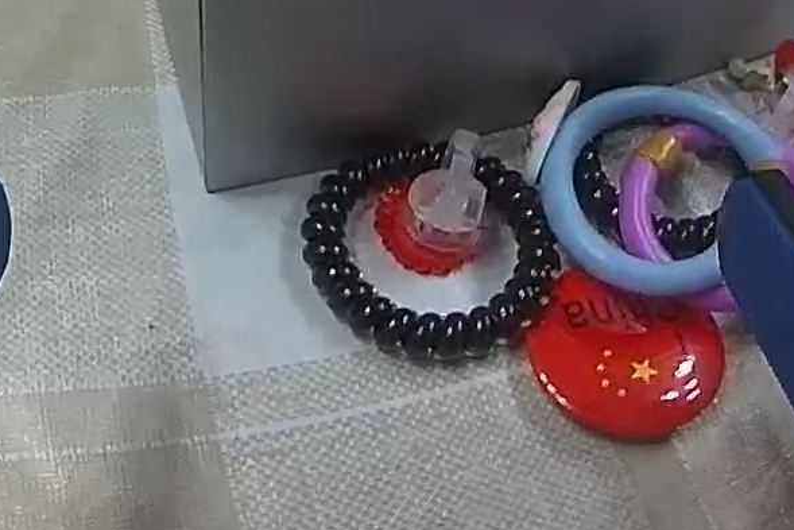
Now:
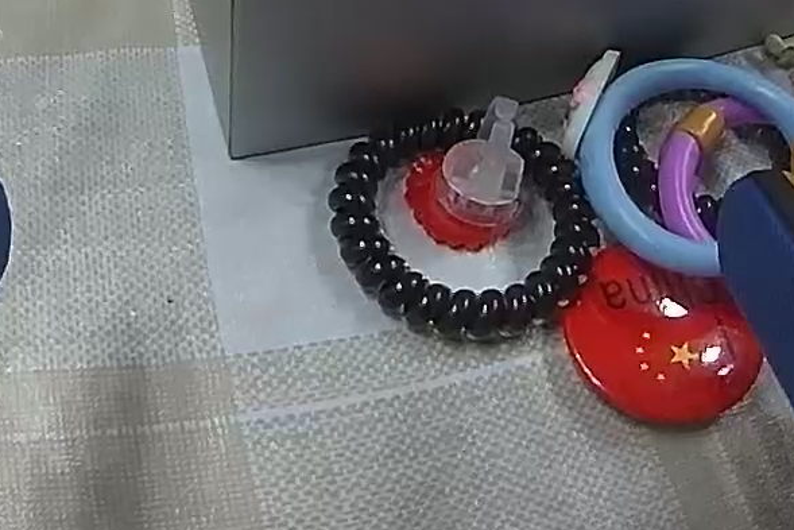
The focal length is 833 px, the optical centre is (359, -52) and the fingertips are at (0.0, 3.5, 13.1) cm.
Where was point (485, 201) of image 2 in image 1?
[449, 229]
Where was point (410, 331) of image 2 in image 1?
[379, 351]
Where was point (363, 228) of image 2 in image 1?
[333, 256]
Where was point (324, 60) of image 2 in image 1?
[294, 97]
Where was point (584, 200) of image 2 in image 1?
[545, 225]
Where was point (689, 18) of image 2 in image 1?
[650, 45]
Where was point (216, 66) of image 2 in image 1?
[191, 105]
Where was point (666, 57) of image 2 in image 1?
[626, 85]
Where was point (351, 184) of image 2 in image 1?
[321, 214]
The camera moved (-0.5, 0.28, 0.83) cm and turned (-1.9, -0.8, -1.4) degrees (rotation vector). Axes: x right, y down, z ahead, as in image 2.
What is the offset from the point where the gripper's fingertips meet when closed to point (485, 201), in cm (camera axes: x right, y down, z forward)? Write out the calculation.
Match in image 1: (449, 229)
Lens distortion: small
Corrected for the turn = (449, 229) rotated by (1.9, 0.8, 1.4) degrees = (453, 201)
Disparity in x = 453 - 485 = -32 px
Pixels from centre = 453 - 359 = 94 px
Depth = (focal length · move right - pixels from centre · move ahead) / disparity = (833 · (-0.5) - 94 · 0.83) / (-32) = (-416.5 - 78.02) / (-32) = -494.52 / (-32) = 15.5 cm
Right of the camera ≈ 2.4 cm
Down from the camera ≈ 4.9 cm
From the fingertips = (right, down, depth) - fingertips = (2.4, 4.9, 15.5) - (0.0, 3.5, 13.1) = (2.4, 1.4, 2.4) cm
Would closing now pinch that exact spot? no
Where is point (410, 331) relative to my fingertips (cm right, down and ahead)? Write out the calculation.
Match in image 1: (379, 351)
Lens distortion: too large to triangulate
Depth by eye ≈ 14.1 cm
Right of the camera ≈ 0.9 cm
Down from the camera ≈ 7.0 cm
From the fingertips = (right, down, depth) - fingertips = (0.9, 7.0, 14.1) - (0.0, 3.5, 13.1) = (0.9, 3.5, 1.0) cm
Would closing now pinch that exact spot? no
